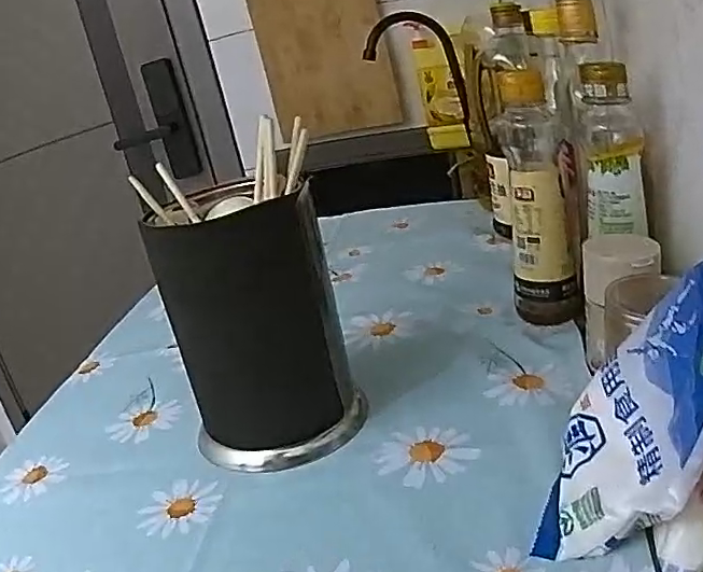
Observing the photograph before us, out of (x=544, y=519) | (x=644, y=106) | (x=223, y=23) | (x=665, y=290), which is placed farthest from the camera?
(x=223, y=23)

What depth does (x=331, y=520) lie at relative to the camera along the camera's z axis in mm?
348

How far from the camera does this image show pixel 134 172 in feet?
4.86

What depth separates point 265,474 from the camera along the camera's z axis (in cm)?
40.0

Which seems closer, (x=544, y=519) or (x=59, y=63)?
(x=544, y=519)

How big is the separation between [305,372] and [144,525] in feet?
0.45

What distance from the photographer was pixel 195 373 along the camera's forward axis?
1.334 ft

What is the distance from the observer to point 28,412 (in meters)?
1.80

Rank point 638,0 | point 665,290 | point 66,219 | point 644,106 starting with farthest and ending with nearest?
point 66,219 → point 644,106 → point 638,0 → point 665,290

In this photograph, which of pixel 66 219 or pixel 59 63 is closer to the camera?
pixel 59 63

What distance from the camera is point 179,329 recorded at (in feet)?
1.30

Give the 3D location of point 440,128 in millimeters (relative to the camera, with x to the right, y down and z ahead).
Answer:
(179, -314, 1280)

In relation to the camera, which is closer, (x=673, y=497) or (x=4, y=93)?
(x=673, y=497)

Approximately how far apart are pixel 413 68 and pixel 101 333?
3.394 ft

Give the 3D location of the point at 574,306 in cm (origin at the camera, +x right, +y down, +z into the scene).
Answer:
(18.1, 1.0, 51.7)

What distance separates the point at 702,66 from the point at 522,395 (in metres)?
0.24

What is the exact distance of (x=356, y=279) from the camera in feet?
2.27

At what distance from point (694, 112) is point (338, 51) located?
103.5 cm

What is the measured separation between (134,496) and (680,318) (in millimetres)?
345

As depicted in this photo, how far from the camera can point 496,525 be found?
32.2cm

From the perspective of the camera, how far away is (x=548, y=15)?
0.52 metres

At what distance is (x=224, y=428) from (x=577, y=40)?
38.3 cm

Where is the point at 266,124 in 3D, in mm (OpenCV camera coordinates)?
(-51, -103, 408)
